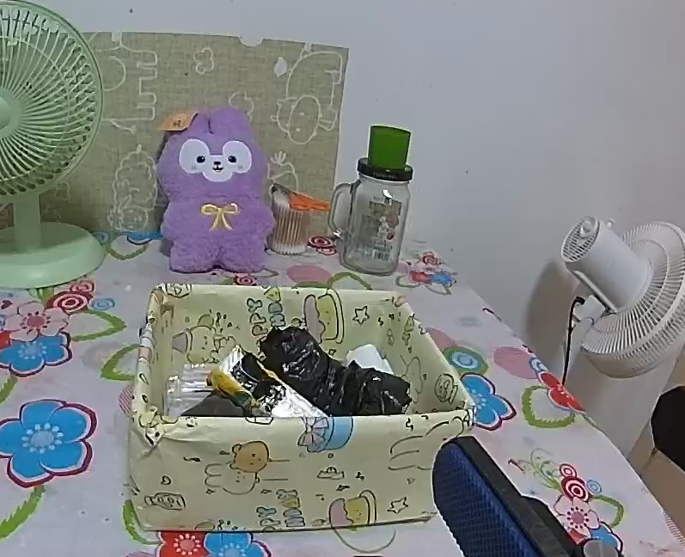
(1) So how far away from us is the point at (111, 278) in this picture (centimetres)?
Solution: The depth is 57.5 centimetres.
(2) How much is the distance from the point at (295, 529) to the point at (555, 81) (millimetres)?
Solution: I'd say 828 millimetres.
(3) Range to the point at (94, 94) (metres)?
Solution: Looks like 0.461 metres.
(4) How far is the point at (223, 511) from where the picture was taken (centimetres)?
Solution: Roughly 28.2 centimetres from the viewpoint.
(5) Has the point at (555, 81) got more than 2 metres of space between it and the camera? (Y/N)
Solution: N
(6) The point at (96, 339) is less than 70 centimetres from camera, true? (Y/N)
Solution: Y
